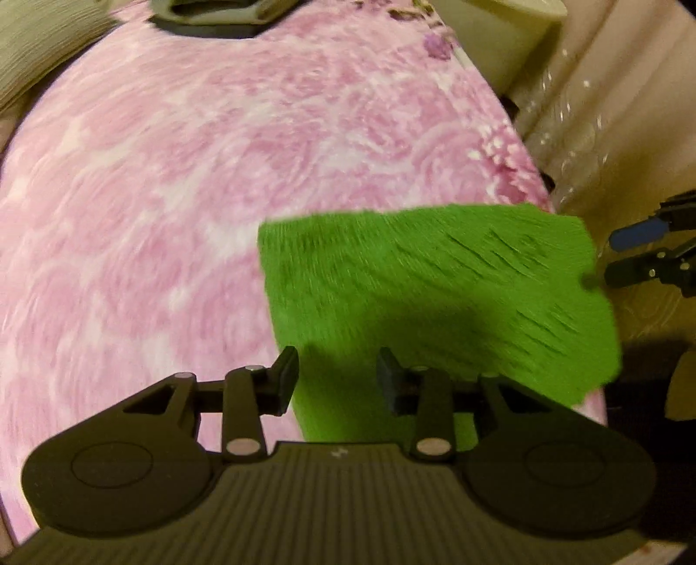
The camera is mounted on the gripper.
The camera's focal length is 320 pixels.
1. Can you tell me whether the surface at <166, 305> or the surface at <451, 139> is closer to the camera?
surface at <166, 305>
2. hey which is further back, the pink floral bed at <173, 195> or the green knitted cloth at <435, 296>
pink floral bed
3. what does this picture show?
a gripper's two dark fingers over a green cloth spread on a pink floral bedspread.
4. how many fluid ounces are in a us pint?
there are 16 us fluid ounces in a us pint.
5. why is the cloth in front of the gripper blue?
it's not blue, it's green
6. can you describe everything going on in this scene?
a dark gripper is held over a bright green textured cloth lying on a pink and white floral surface. there's a striped, cushion-like thing and some folded fabric near the top left, and a pale rounded object near the top right. beige curtain-like fabric hangs on the right, where part of another dark mechanism pokes in.
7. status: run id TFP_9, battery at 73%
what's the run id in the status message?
TFP_9
